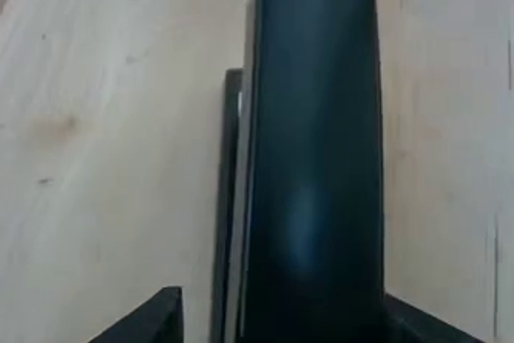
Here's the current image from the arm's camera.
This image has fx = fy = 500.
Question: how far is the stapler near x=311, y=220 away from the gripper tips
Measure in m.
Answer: roughly 0.024 meters

